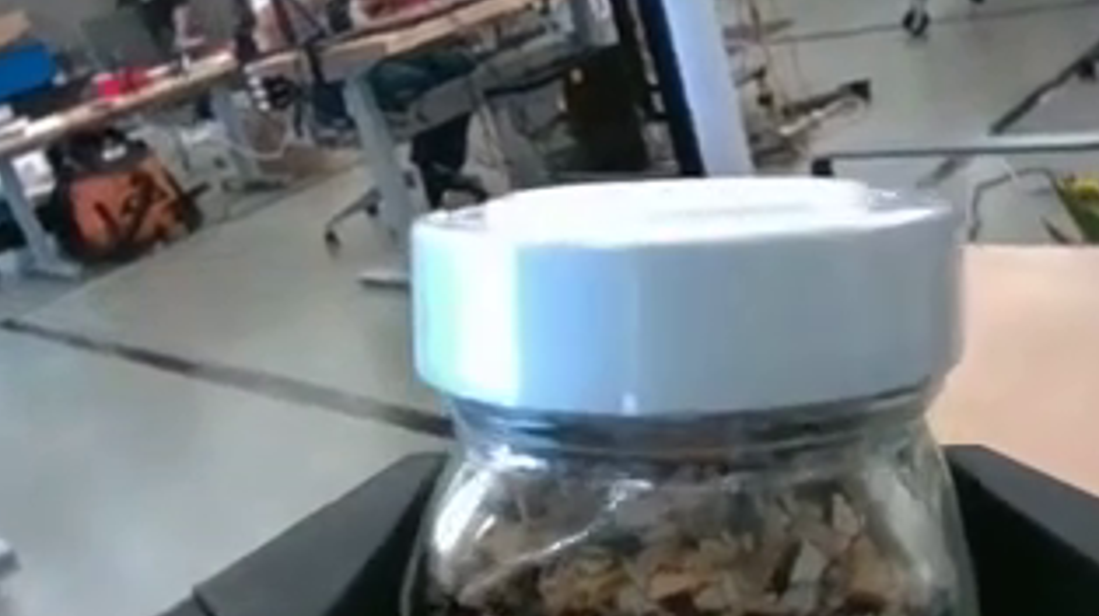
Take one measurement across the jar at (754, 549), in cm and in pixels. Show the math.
Actual size ≈ 4.0 cm
Edge pixels: (421, 549), (964, 549)
Size in the image = 964 - 421 = 543 px
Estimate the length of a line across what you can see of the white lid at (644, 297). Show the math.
Actual size ≈ 4.0 cm
Edge pixels: (414, 297), (957, 297)
Size in the image = 957 - 414 = 543 px
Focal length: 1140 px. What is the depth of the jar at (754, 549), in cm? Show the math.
Distance = focal length * actual size / size in the image = 1140 * 4.0 / 543 = 8.4 cm
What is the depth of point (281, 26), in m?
3.59
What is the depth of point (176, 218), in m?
5.07
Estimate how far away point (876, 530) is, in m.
0.08
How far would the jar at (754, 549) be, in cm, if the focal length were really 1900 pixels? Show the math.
Distance = focal length * actual size / size in the image = 1900 * 4.0 / 543 = 14.0 cm
